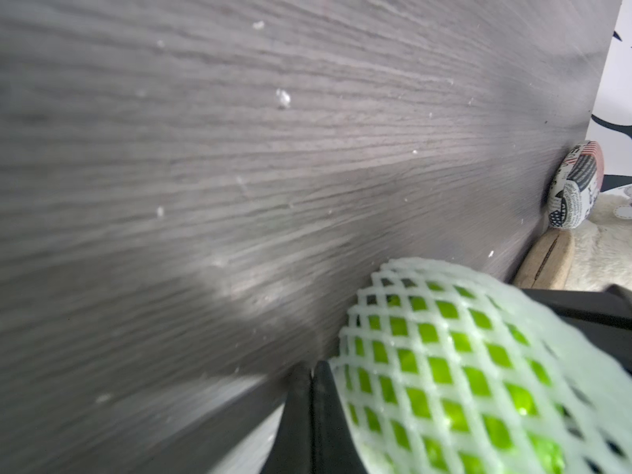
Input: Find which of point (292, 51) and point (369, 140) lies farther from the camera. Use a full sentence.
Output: Comparing point (292, 51) with point (369, 140), the object at greater depth is point (369, 140).
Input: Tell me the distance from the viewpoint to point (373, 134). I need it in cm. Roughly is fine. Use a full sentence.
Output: From where the picture was taken, point (373, 134) is about 9 cm away.
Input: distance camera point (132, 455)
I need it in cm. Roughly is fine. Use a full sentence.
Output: Seen from the camera, point (132, 455) lies at a depth of 6 cm.
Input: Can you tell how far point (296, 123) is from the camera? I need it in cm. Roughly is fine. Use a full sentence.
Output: The camera is separated from point (296, 123) by 7 cm.
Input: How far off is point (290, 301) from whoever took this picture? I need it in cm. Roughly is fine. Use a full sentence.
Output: The estimated depth of point (290, 301) from the camera is 8 cm.
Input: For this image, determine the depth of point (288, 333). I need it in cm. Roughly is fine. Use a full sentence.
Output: The range from the camera to point (288, 333) is 9 cm.
